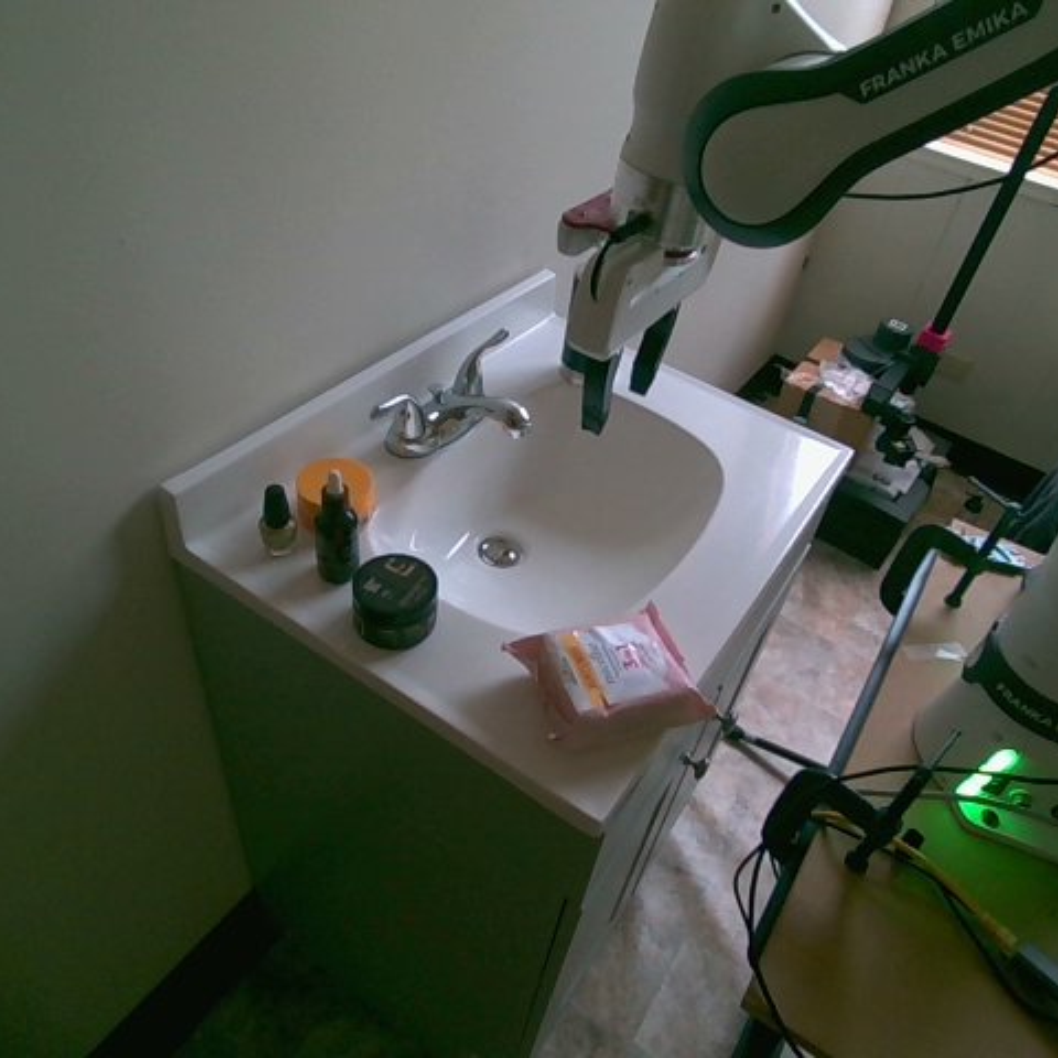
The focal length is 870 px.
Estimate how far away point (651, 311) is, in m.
0.710
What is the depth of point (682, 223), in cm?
64.6
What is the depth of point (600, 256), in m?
0.619
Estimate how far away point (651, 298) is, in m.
0.696
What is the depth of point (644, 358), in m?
0.809
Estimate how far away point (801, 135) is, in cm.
49.5
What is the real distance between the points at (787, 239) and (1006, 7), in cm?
15.4
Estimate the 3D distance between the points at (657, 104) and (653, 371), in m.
0.257
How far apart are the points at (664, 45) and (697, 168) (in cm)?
11.5
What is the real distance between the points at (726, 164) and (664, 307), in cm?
21.8
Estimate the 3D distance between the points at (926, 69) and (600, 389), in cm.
34.0
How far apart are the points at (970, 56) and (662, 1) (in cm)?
22.1
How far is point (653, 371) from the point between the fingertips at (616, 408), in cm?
5.1
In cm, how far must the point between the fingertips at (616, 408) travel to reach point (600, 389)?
7.3
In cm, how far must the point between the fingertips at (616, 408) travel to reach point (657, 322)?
8.6
